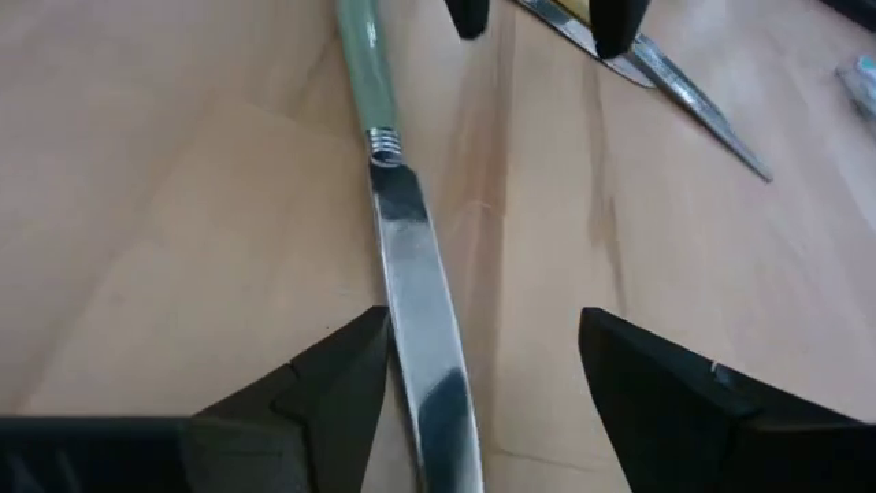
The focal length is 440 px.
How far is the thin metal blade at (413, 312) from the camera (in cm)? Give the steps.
Real span ≈ 1.5 cm
Opposite edges: (391, 317), (452, 305)
Span in pixels = √((452 - 391)² + (317 - 305)²) = 62 px
Depth = focal length × real span / span in pixels = 440 × 1.5 / 62 = 10.6 cm
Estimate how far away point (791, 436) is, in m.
0.049
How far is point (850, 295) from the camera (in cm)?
18.5
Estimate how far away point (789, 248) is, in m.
0.187
